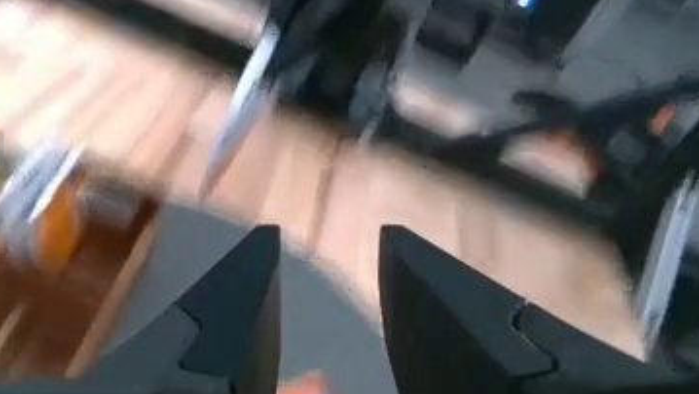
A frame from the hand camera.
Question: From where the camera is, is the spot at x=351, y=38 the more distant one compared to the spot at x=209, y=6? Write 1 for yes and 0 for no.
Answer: 0

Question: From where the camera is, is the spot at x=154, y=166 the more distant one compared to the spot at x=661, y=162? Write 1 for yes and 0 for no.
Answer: 0

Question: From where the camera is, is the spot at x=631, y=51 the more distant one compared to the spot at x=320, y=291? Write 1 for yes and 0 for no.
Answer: 1

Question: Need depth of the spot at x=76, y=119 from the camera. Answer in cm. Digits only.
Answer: 51.0

